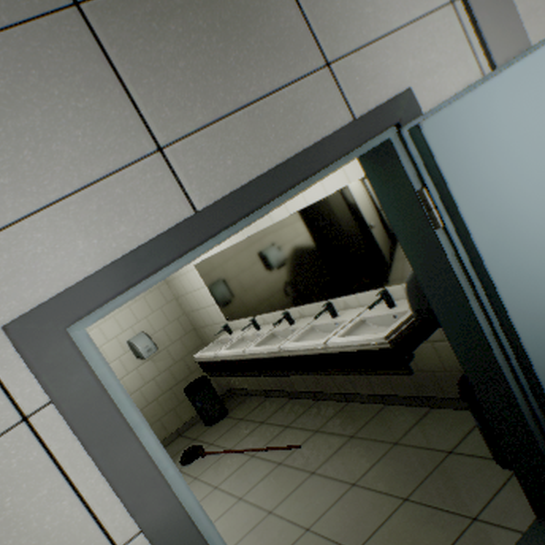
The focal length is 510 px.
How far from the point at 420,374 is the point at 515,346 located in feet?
6.17

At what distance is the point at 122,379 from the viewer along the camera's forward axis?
20.7 ft

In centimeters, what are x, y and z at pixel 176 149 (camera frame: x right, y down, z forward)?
(-33, -39, 173)

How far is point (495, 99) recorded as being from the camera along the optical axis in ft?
7.94

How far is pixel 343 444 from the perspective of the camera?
4324mm

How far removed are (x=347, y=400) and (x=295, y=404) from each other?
81 centimetres

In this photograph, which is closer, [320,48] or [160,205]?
[160,205]

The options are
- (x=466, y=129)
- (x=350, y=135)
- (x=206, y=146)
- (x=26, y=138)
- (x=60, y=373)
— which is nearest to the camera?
(x=60, y=373)

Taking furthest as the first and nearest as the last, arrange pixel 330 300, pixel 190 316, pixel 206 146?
pixel 190 316 → pixel 330 300 → pixel 206 146

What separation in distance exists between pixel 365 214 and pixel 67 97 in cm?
257

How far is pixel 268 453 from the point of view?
4.81 meters

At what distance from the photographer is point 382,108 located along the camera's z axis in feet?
7.32

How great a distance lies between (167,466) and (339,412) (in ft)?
12.0

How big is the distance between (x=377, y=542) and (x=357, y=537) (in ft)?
0.53

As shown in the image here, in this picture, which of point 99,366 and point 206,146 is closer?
point 99,366

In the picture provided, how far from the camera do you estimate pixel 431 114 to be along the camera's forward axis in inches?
89.7

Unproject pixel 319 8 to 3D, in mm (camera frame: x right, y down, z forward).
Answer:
(151, -975, 2171)

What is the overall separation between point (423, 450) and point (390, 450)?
28 centimetres

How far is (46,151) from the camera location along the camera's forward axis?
1.50 m

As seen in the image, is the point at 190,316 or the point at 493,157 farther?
the point at 190,316

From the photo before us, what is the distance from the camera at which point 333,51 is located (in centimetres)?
217

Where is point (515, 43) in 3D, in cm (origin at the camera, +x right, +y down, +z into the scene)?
(108, -101, 274)

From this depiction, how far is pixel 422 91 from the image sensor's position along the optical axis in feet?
7.89
